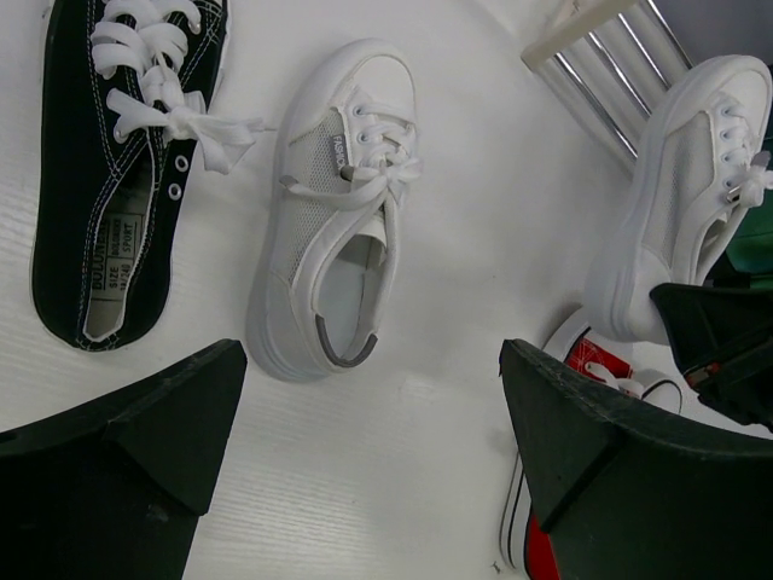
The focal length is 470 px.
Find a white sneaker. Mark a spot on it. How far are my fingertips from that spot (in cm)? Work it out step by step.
Where the fingertips would meet: pixel (371, 348), depth ≈ 14.9 cm
White sneaker: pixel (698, 180), depth ≈ 32.4 cm
Ahead = object depth − fingertip depth = 32.4 − 14.9 = 17.5 cm
Right of the fingertips ≈ 22.0 cm
Down from the fingertips ≈ -9.7 cm
Straight-line distance = √(ahead² + right² + down²) = √(17.5² + 22.0² + (-9.7)²) = 29.7 cm
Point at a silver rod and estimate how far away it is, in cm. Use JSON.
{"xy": [568, 69], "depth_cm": 47.1}
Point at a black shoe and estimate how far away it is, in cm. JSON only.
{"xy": [116, 168], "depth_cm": 21.3}
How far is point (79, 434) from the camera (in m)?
0.08
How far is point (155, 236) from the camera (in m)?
0.23
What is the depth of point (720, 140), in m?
0.33
